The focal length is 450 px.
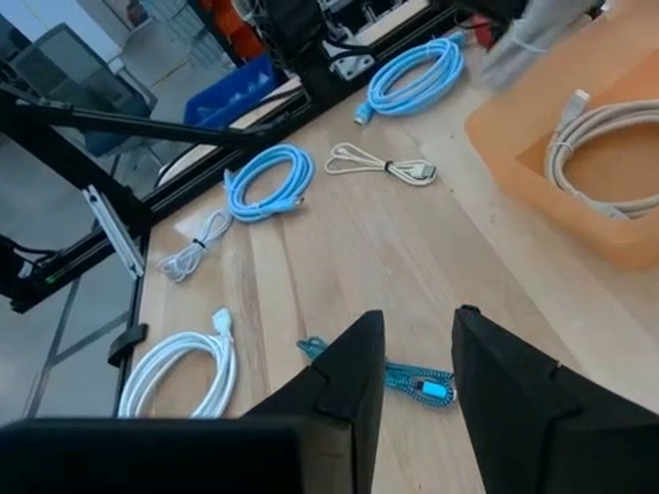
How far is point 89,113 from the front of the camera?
638 mm

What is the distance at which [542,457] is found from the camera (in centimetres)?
5.8

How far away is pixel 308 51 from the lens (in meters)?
0.639

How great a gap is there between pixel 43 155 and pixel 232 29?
87.29 inches

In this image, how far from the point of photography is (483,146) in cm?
39.1

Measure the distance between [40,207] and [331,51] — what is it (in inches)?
148.77

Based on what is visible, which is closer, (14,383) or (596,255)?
(596,255)

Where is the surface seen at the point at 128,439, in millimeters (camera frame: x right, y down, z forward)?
(-16, 15, 37)

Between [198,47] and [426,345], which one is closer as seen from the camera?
[426,345]

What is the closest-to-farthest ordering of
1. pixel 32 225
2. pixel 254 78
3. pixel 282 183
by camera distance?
pixel 282 183 < pixel 254 78 < pixel 32 225

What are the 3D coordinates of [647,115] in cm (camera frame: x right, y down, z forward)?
(26.1, -10.8, 34.1)

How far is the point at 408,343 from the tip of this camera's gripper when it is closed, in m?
0.262

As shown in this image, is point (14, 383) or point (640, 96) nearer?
point (640, 96)

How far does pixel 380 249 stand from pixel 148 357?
276 millimetres

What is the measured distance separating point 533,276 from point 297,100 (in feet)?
1.634

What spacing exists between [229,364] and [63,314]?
2.735m

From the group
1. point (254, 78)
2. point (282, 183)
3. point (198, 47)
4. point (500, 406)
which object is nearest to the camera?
point (500, 406)

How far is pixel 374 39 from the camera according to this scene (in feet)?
2.407

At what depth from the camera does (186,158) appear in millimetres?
839

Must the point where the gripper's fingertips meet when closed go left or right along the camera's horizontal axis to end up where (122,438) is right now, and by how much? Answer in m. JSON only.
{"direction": "left", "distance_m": 0.038}

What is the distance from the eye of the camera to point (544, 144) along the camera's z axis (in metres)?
0.407

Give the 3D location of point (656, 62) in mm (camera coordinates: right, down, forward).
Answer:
(312, -176, 394)

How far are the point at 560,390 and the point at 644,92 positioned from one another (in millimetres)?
438

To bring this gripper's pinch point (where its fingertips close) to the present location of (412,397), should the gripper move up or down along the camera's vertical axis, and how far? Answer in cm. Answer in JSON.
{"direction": "down", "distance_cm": 9.4}

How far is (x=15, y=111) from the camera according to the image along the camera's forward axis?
609 mm

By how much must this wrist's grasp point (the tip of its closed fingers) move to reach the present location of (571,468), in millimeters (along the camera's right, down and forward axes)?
(8, 8, -57)

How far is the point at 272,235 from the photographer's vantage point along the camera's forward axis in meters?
0.559
